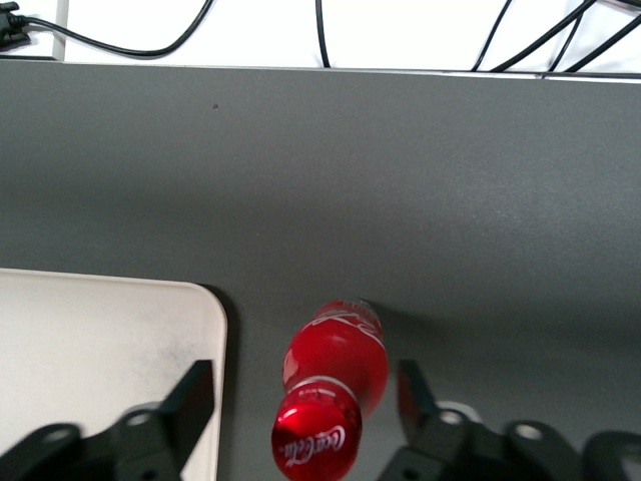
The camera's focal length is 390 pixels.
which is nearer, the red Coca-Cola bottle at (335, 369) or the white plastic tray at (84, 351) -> The red Coca-Cola bottle
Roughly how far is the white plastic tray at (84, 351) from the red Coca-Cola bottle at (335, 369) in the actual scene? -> About 10.3 inches
